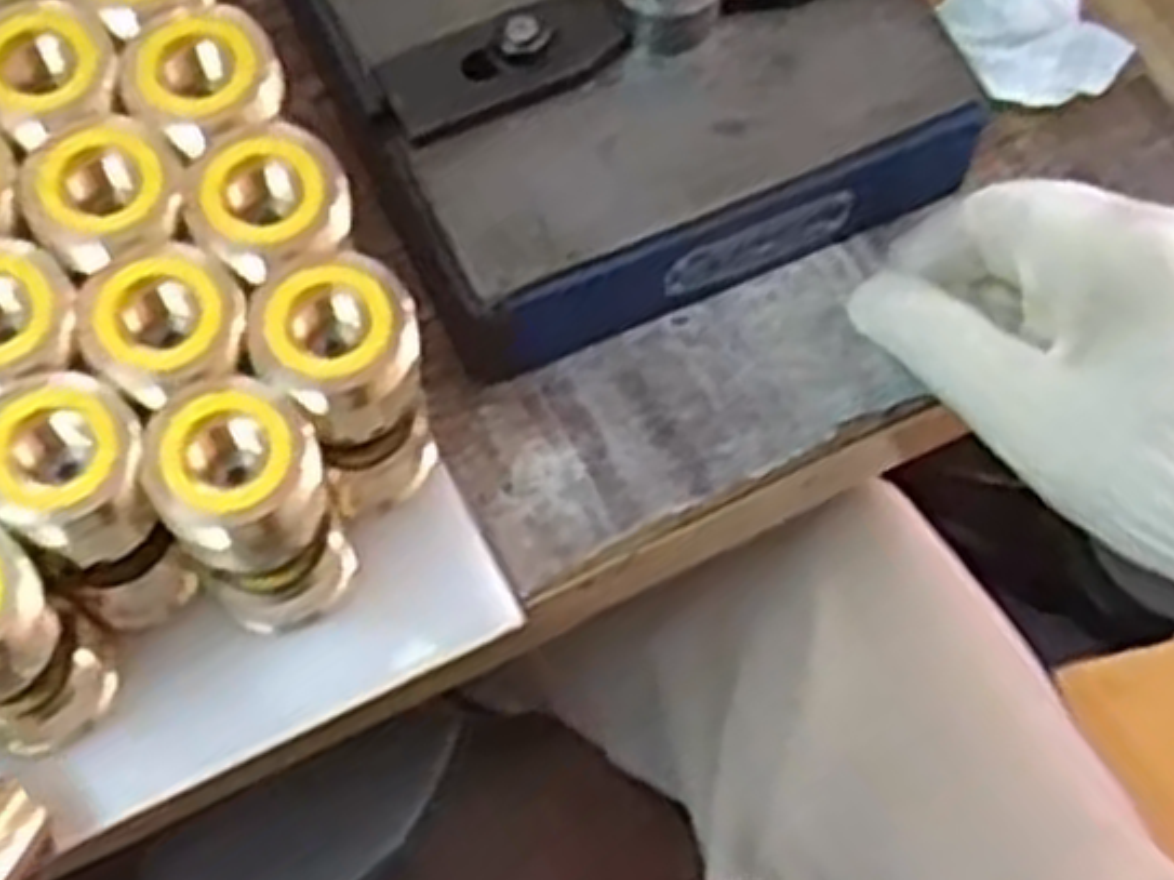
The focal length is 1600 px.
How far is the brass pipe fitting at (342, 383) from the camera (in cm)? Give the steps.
Endpoints: (288, 264), (423, 483)
Real size ~ 7.1 cm
Apparent size = sqrt((423 - 288)**2 + (483 - 264)**2) = 257 px
Depth = focal length * real size / apparent size = 1600 * 7.1 / 257 = 44.2 cm
